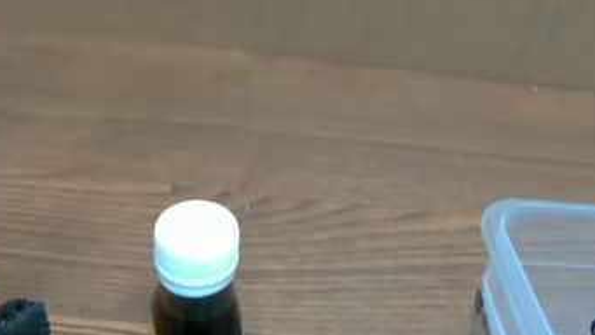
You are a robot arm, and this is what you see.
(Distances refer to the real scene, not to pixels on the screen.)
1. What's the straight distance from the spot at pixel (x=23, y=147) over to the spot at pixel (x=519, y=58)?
19.4 inches
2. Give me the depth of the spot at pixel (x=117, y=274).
12.8 inches
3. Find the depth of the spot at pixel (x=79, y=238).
13.7 inches
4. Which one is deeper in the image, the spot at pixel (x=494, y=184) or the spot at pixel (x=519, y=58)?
The spot at pixel (x=519, y=58)
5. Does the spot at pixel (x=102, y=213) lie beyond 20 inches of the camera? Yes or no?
No
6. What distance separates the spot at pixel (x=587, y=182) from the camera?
18.0 inches
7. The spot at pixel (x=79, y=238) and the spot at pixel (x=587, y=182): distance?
15.2 inches
